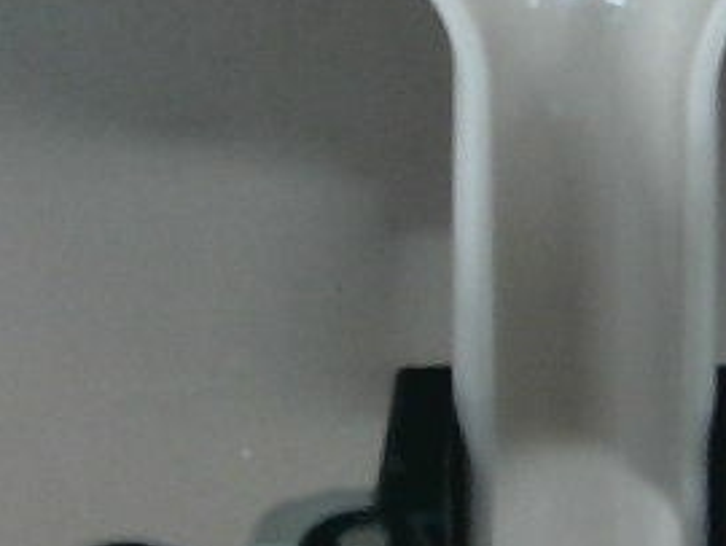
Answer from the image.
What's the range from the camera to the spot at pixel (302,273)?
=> 23 centimetres.
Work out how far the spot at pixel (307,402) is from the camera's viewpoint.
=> 24 centimetres.
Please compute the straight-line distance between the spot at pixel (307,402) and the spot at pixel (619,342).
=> 10 centimetres.
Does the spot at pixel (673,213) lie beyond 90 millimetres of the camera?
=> Yes.
